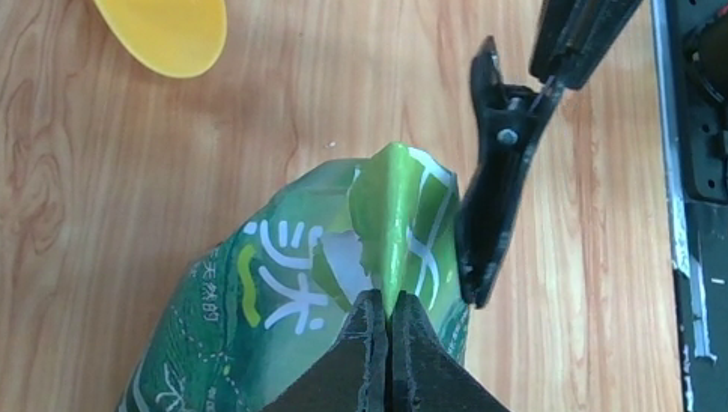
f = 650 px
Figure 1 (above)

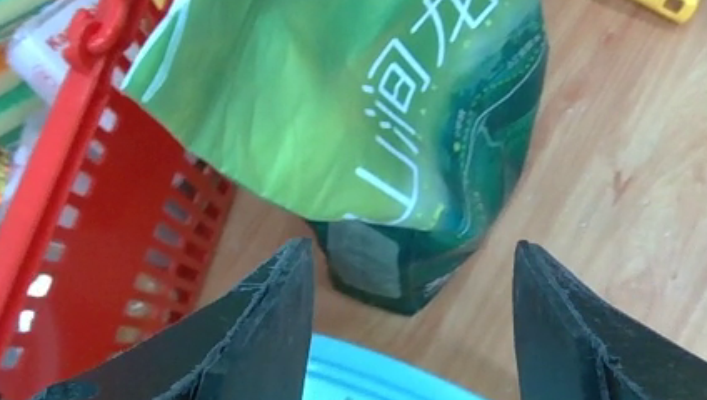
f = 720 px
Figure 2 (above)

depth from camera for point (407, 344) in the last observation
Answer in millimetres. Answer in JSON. {"answer_mm": 473}
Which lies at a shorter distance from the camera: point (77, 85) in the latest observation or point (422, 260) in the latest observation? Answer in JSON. {"answer": "point (77, 85) in the latest observation"}
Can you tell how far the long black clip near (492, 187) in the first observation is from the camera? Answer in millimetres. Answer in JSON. {"answer_mm": 145}
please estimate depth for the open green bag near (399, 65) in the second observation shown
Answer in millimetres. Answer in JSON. {"answer_mm": 325}
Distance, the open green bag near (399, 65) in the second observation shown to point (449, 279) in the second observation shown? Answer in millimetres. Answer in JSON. {"answer_mm": 188}
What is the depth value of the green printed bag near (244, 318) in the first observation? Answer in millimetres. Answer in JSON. {"answer_mm": 183}
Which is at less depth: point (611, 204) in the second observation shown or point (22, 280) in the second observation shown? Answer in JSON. {"answer": "point (22, 280) in the second observation shown"}
